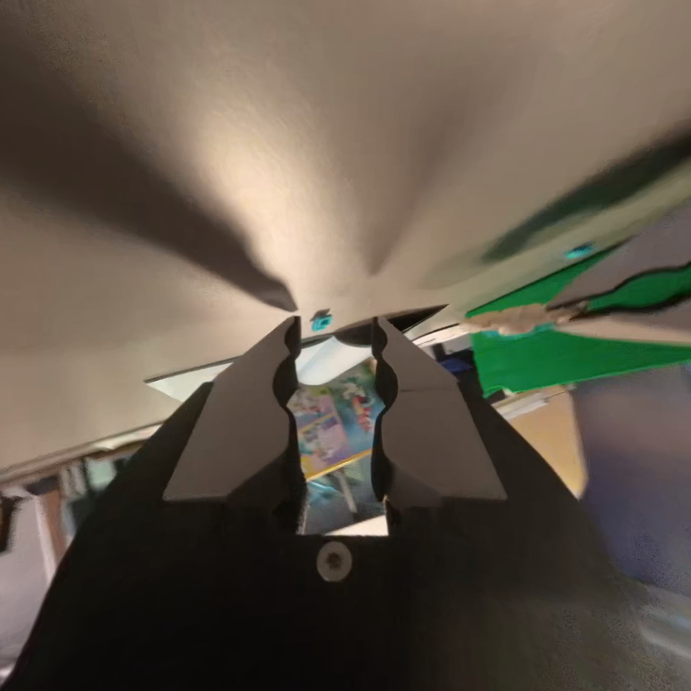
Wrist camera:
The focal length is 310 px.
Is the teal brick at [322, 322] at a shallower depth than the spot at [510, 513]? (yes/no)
No
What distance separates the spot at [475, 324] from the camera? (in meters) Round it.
0.17 meters
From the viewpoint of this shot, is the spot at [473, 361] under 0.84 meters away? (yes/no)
No
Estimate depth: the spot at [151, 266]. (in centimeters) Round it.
8 centimeters
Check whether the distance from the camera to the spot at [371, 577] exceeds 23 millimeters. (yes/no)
Yes
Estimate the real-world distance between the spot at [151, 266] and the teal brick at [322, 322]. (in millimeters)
108 millimeters
